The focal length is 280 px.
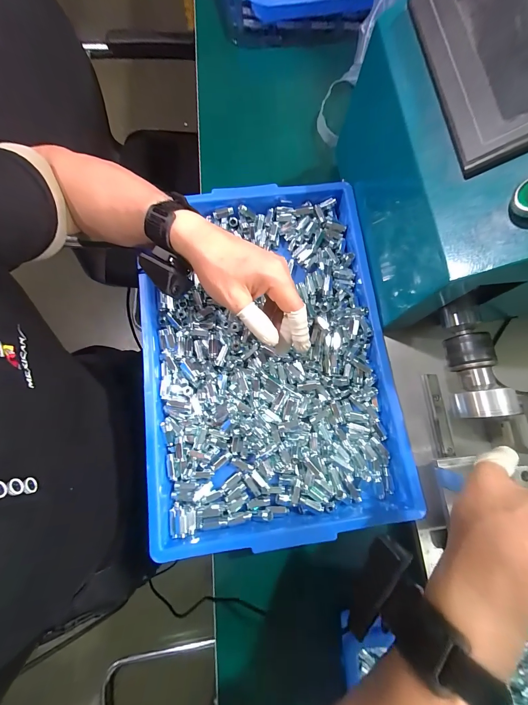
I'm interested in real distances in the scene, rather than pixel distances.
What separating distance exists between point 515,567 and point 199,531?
27.3 centimetres

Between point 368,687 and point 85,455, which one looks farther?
point 85,455

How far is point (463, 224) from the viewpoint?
0.753 feet

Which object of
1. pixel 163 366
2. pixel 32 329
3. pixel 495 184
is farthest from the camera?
pixel 163 366

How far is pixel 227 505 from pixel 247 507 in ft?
0.076

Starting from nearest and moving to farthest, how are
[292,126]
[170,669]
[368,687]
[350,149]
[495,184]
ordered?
1. [368,687]
2. [495,184]
3. [350,149]
4. [292,126]
5. [170,669]

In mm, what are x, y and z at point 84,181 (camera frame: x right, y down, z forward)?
(-196, -186, 309)

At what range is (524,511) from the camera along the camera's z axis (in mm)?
198

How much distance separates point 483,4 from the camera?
238mm

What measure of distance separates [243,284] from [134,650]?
50.12 inches

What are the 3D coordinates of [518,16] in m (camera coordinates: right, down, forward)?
(0.199, -0.262, 0.222)

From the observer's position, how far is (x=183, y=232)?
27.5 cm

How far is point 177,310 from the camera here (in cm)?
36.1

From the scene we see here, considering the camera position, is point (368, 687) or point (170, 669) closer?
point (368, 687)

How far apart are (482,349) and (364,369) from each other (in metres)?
0.118

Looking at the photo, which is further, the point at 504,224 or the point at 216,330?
the point at 216,330

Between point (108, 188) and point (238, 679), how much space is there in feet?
1.787

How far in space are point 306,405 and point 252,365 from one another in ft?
0.271

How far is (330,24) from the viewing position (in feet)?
1.631

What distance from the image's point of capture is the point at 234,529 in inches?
12.34

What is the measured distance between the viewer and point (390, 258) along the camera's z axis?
38.9 cm

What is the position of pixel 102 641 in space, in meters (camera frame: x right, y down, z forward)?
(-0.531, 0.953, 0.936)

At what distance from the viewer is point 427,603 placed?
7.50 inches
